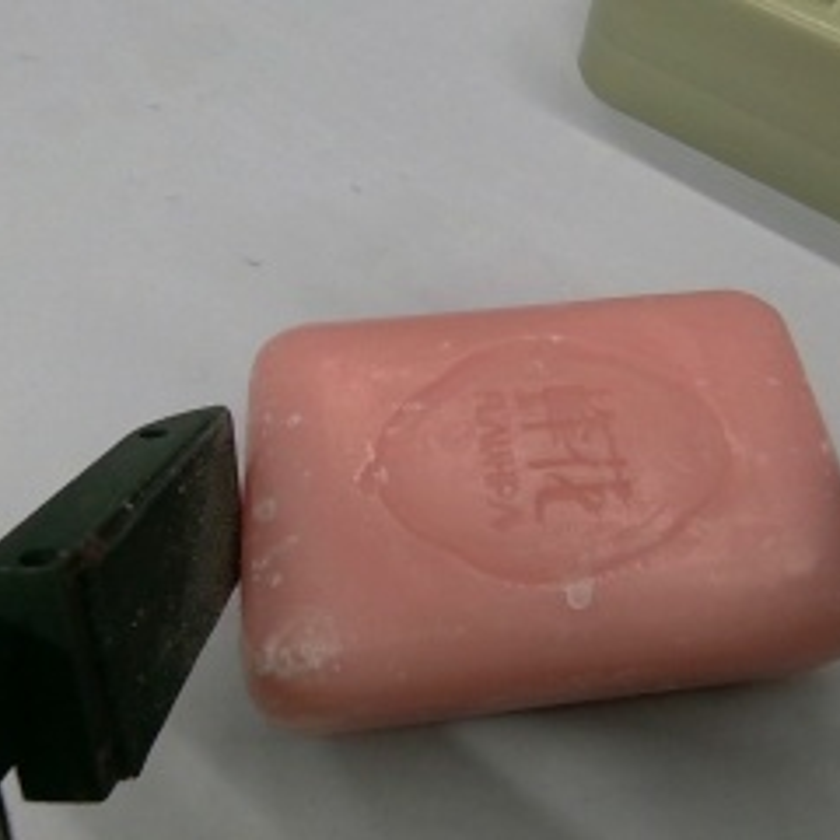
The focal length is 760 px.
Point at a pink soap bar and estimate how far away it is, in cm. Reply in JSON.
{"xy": [551, 519], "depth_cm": 9.2}
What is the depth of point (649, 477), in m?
0.095
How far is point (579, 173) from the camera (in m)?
0.160
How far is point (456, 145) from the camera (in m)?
0.164
